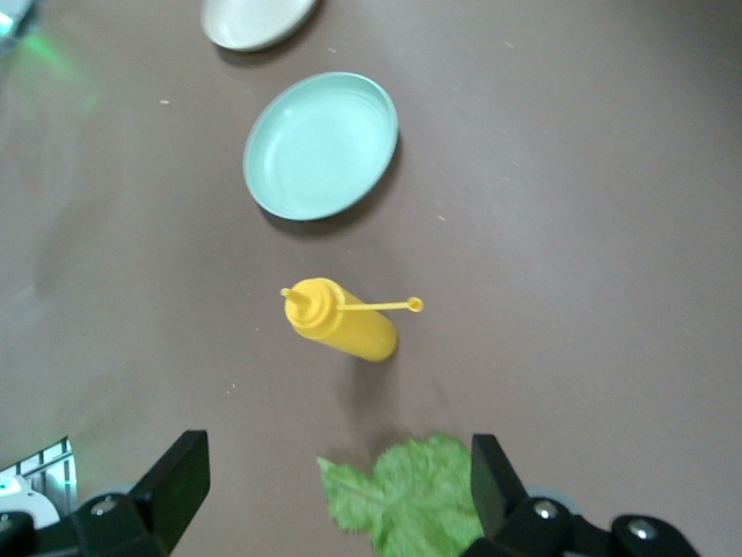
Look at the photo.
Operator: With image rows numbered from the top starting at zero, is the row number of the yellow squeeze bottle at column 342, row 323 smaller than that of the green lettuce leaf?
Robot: Yes.
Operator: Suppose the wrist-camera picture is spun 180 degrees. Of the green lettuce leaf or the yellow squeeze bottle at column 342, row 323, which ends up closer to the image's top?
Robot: The green lettuce leaf.
